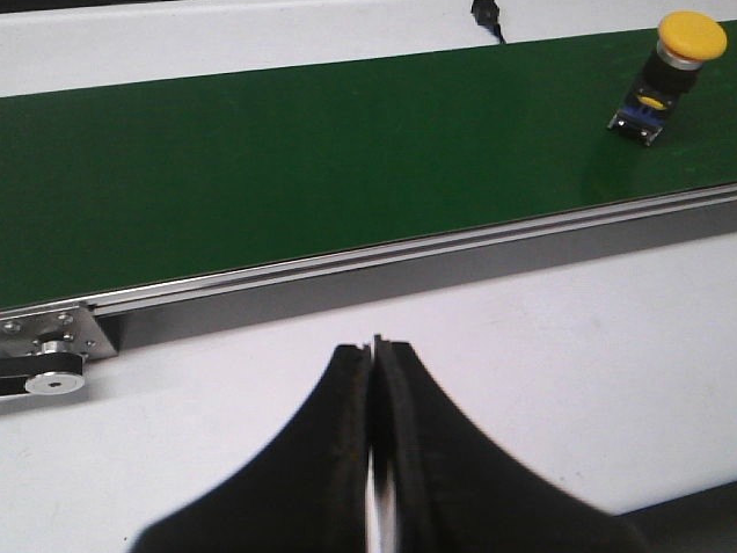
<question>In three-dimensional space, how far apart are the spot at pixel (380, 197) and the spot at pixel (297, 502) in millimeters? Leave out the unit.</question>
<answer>281</answer>
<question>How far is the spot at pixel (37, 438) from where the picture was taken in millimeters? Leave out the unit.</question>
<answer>320</answer>
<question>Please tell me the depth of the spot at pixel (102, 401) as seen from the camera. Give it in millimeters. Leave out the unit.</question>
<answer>333</answer>
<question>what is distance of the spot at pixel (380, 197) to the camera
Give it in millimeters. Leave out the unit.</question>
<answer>336</answer>
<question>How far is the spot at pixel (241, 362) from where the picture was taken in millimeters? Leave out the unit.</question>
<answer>353</answer>
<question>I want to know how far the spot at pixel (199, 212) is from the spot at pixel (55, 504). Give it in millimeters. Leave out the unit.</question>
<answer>170</answer>
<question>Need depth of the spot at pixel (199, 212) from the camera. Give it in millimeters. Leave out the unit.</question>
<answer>321</answer>
